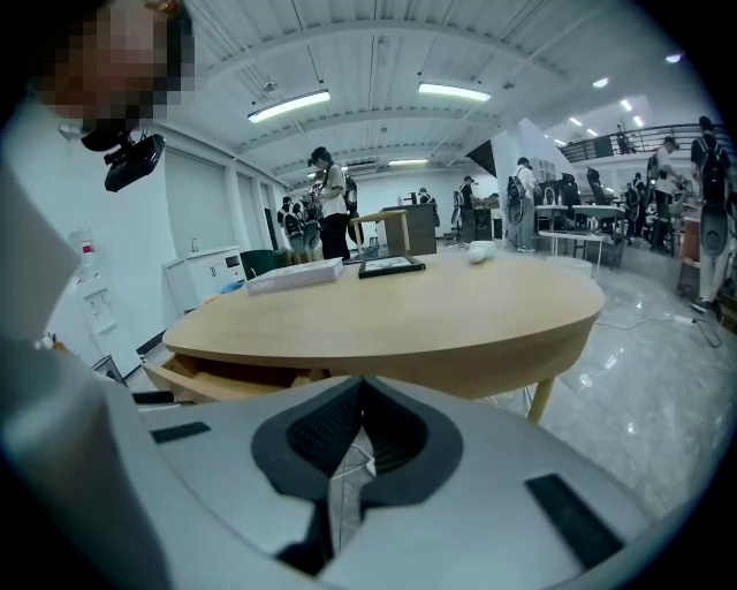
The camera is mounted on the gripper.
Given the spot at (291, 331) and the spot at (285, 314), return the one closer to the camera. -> spot at (291, 331)
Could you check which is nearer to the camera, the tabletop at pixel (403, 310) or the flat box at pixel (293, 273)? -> tabletop
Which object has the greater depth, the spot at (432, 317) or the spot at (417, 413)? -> spot at (432, 317)
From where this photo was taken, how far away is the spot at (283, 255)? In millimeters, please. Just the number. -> 3730
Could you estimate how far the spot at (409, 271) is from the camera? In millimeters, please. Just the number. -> 400
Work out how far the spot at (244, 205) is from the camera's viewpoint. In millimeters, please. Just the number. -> 3312
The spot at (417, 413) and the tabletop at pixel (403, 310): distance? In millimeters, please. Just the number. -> 152
